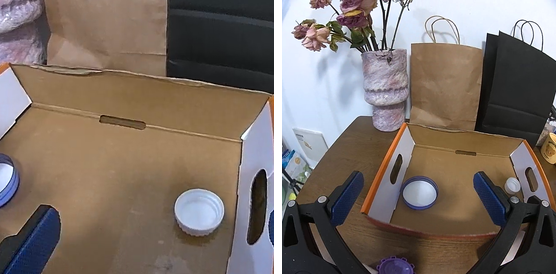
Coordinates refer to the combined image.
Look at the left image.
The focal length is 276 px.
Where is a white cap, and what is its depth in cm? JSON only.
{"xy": [199, 211], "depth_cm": 21.6}
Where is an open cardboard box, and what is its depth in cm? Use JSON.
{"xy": [151, 89], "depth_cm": 28.5}
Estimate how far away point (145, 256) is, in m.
0.200
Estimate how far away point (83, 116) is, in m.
0.329
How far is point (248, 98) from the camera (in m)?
0.262
